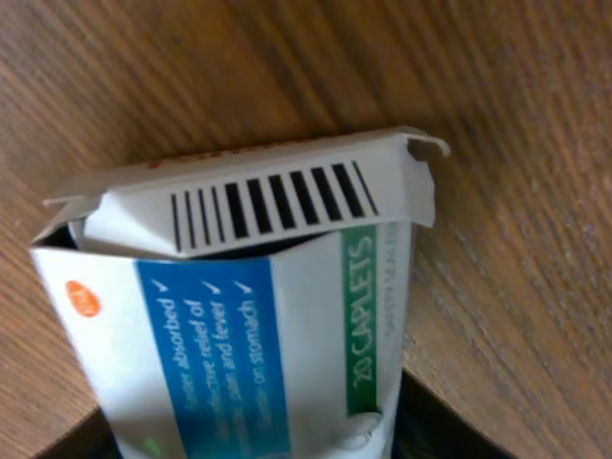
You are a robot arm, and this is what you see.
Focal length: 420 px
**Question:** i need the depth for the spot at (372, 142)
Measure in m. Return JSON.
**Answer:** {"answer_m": 0.064}

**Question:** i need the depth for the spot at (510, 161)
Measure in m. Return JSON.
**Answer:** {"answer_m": 0.084}

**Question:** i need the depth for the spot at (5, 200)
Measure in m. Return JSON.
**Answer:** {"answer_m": 0.074}

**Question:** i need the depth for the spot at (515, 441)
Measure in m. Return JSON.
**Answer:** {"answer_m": 0.123}

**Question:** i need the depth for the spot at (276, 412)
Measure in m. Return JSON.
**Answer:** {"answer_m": 0.063}

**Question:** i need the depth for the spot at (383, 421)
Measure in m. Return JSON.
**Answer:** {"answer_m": 0.068}

